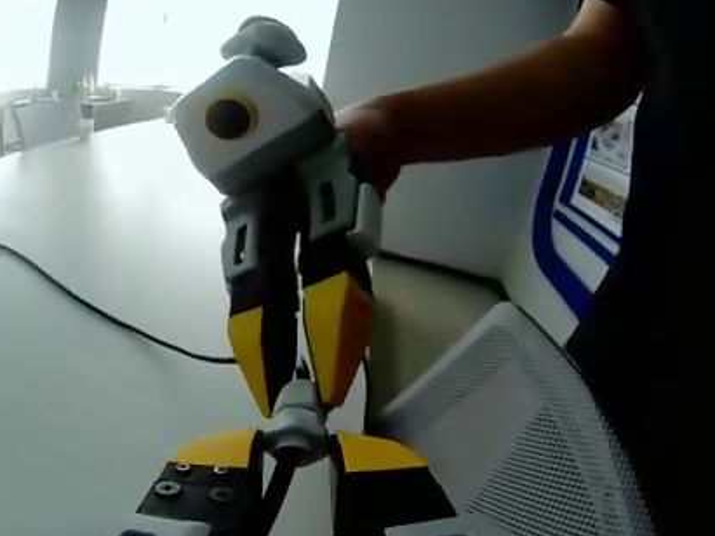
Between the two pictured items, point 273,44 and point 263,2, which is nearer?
point 273,44

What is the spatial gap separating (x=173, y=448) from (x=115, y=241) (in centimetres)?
40.4

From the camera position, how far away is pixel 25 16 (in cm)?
182.1

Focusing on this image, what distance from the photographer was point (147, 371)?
0.308 meters

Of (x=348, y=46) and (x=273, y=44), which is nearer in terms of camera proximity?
(x=273, y=44)

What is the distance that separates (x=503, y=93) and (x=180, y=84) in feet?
8.996

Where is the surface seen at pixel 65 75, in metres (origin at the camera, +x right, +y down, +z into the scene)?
(-2.495, -1.752, 2.156)

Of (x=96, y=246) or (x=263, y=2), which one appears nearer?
(x=96, y=246)

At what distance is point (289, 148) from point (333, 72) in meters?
2.300

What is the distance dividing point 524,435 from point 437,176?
7.559 ft

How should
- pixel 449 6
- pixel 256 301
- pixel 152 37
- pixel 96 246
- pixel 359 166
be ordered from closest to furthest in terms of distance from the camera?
1. pixel 256 301
2. pixel 359 166
3. pixel 96 246
4. pixel 449 6
5. pixel 152 37

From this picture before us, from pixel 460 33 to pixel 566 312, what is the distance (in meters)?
1.762

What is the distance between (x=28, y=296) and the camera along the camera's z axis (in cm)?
32.4

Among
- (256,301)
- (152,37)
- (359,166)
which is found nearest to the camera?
(256,301)

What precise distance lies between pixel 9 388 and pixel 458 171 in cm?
247.0

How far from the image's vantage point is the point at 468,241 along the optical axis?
255.8 cm

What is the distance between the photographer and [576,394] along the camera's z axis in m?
0.210

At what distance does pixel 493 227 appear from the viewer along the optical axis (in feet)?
8.146

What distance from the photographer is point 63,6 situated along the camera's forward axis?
1.850m

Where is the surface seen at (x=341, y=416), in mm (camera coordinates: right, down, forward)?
(-12, 144, 336)

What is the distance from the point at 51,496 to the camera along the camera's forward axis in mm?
159

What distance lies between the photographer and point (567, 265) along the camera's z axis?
178.9 cm

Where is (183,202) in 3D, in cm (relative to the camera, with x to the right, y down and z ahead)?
(-36.4, -14.0, 70.8)
